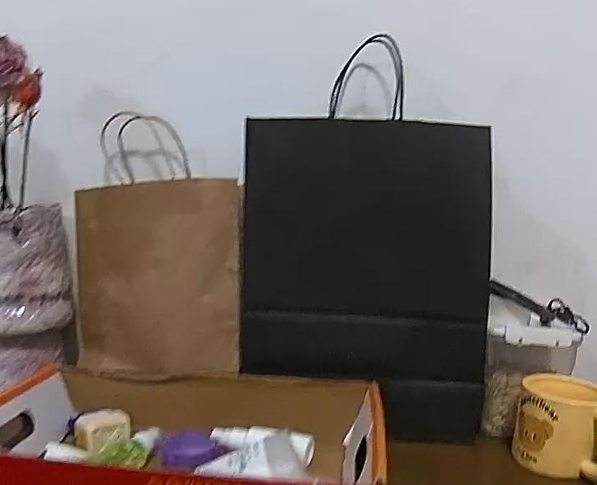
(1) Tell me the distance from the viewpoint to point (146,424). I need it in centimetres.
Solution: 59.3 cm.
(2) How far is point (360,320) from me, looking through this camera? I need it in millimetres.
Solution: 618 mm.
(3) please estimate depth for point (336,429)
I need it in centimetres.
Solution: 57.5 cm.
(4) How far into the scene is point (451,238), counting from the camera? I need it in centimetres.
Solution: 60.5 cm.
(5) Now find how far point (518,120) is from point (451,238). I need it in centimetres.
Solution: 21.4 cm.
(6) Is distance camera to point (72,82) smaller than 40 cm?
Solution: No.
